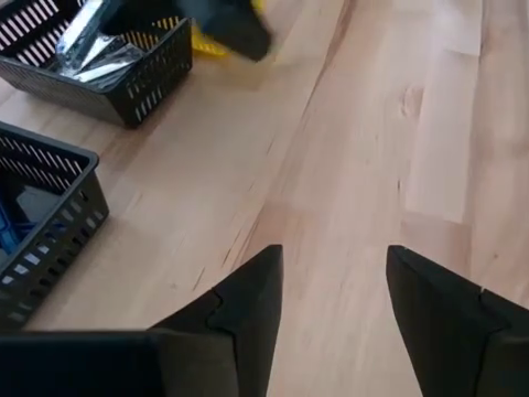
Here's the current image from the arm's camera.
[request] What translation, sideways and vertical only, points the jaws at the black bin at x=9, y=40? Give it in mm.
[reply] 260 mm to the left, 82 mm up.
[request] The black bin at x=9, y=40: still ahead of the fingertips after they advance 100 mm in the direction they face? Answer yes or no.
[reply] Yes.
